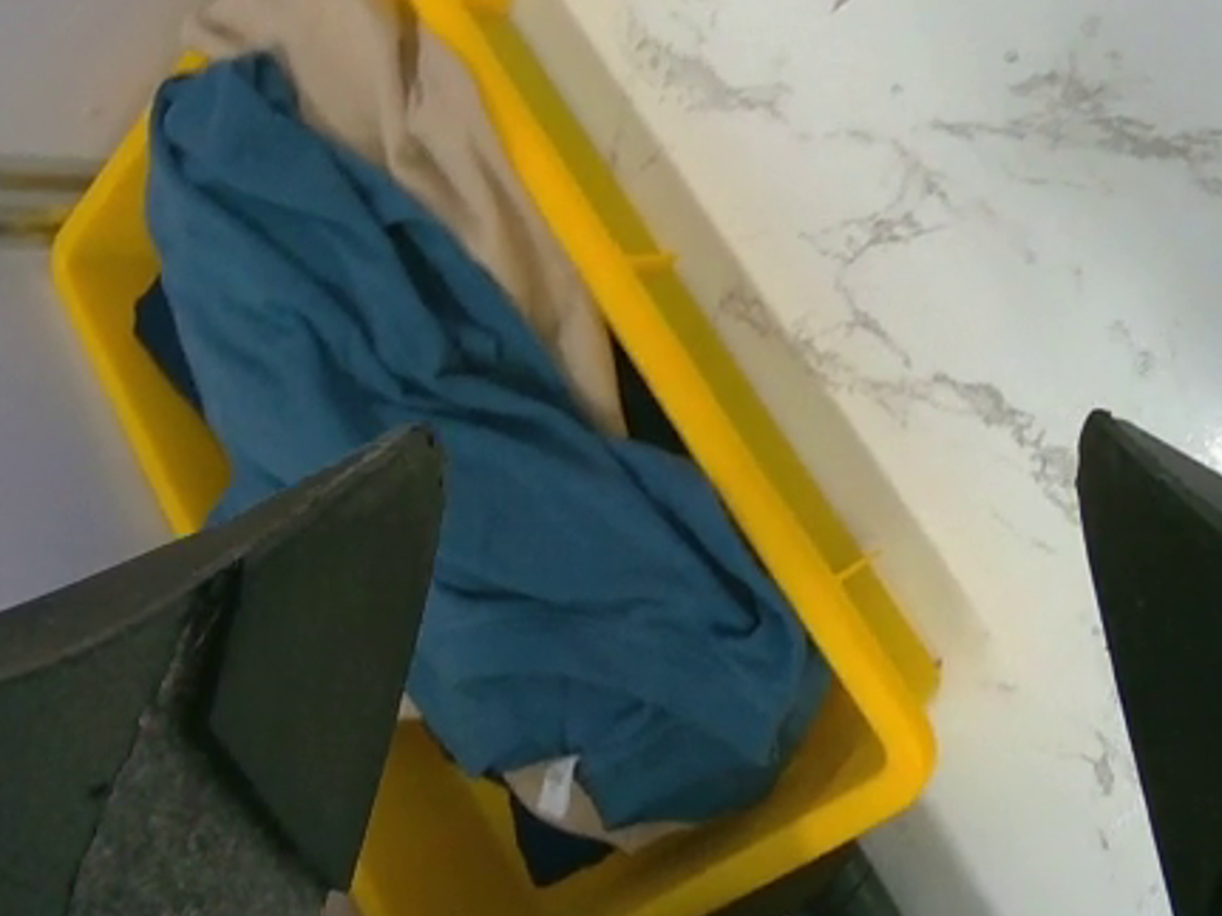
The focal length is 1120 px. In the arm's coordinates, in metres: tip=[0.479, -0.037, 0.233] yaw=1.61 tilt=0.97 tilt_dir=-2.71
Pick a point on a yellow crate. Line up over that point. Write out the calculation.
Yellow crate: pixel (891, 741)
Spot straight below the gripper: (1113, 362)
Offset right in the image ≈ -0.048 m
Offset up in the image ≈ -0.105 m
Image right, in the arm's axes = (cos(yaw), sin(yaw)) = (cos(1.61), sin(1.61)) = (-0.039, 0.999)
Image up, in the arm's axes = (-sin(yaw), cos(yaw)) = (-0.999, -0.039)
Move = offset right × image right + offset up × image up = -0.048 × (-0.039, 0.999) + (-0.105) × (-0.999, -0.039) = (0.107, -0.044) m
Target = tip + move = (0.479, -0.037) + (0.107, -0.044) = (0.586, -0.081) m
Length of the move = √(0.107² + (-0.044)²) = 0.116 m
Lined up before moving (within 0.02 m)? 0.116 ≥ 0.02, so no
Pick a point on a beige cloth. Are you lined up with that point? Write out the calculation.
Beige cloth: pixel (387, 83)
Spot straight below the gripper: (1113, 362)
Offset right in the image ≈ -0.219 m
Offset up in the image ≈ 0.094 m
Image right, in the arm's axes = (cos(yaw), sin(yaw)) = (cos(1.61), sin(1.61)) = (-0.039, 0.999)
Image up, in the arm's axes = (-sin(yaw), cos(yaw)) = (-0.999, -0.039)
Move = offset right × image right + offset up × image up = -0.219 × (-0.039, 0.999) + 0.094 × (-0.999, -0.039) = (-0.085, -0.222) m
Target = tip + move = (0.479, -0.037) + (-0.085, -0.222) = (0.394, -0.259) m
Length of the move = √((-0.085)² + (-0.222)²) = 0.238 m
Lined up (within 0.02 m)? 0.238 ≥ 0.02, so no
